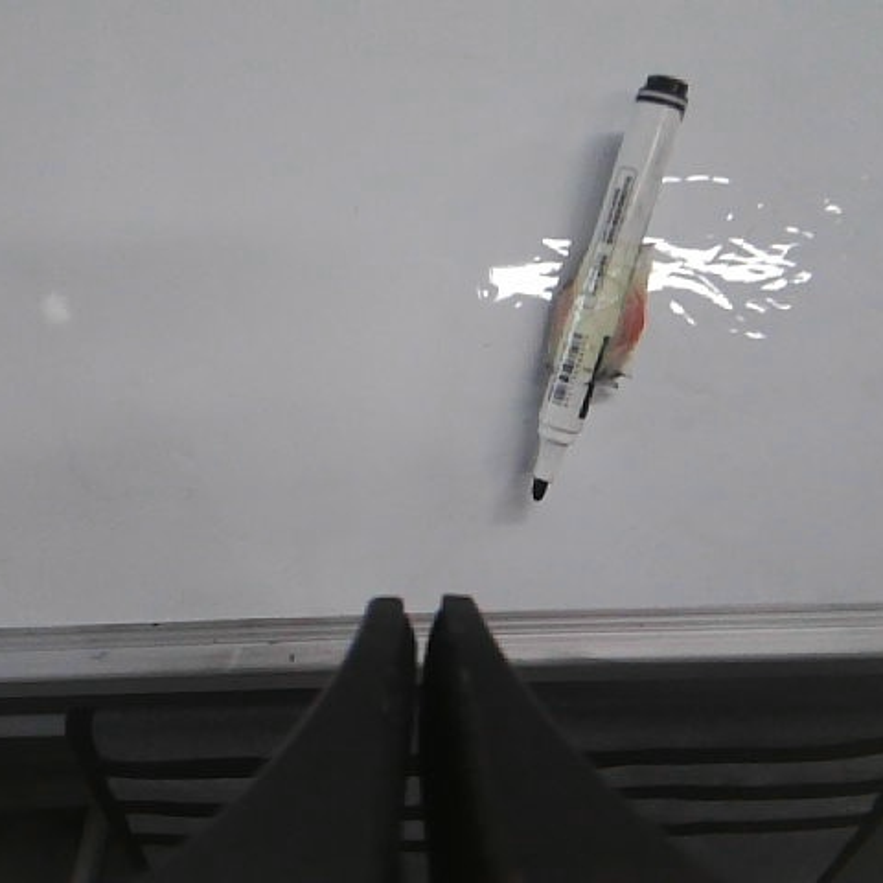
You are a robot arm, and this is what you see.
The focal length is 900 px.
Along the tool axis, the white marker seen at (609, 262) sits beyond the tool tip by 17.7 centimeters.
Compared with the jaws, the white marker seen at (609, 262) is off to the right.
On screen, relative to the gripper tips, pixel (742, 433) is higher.
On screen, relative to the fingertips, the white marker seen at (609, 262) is higher.
